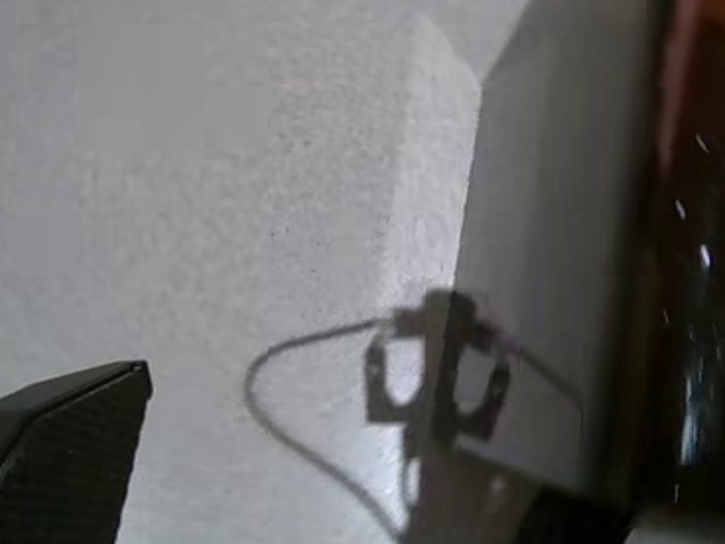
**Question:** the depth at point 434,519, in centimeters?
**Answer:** about 57.1 centimeters

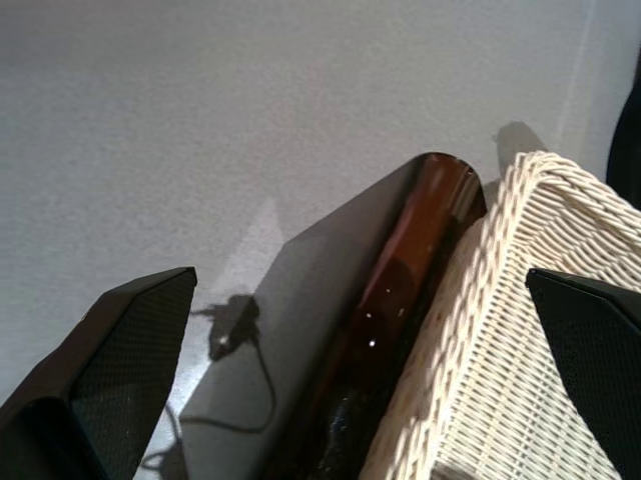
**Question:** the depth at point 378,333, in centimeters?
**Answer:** about 21.9 centimeters

